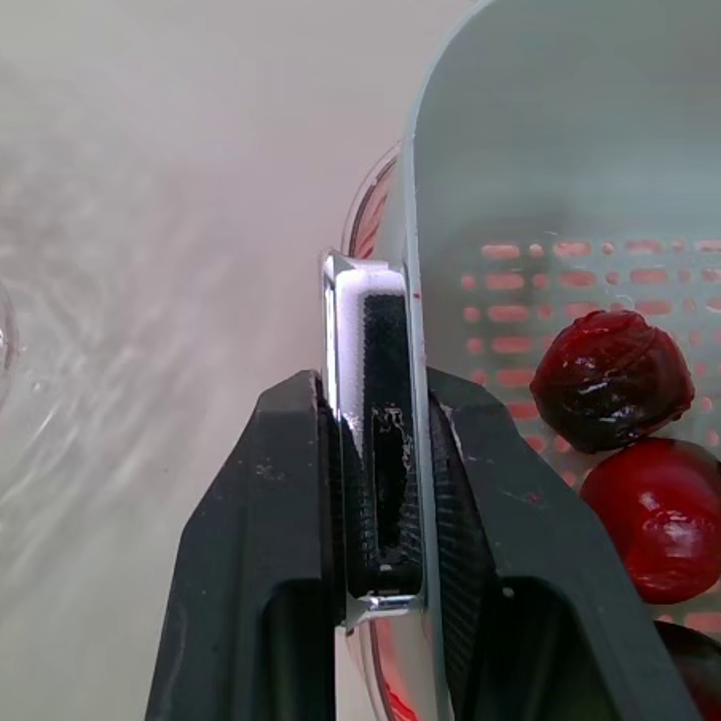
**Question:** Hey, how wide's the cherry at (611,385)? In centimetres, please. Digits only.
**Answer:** 3.1

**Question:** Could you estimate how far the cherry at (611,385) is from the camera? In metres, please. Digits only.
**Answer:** 0.130

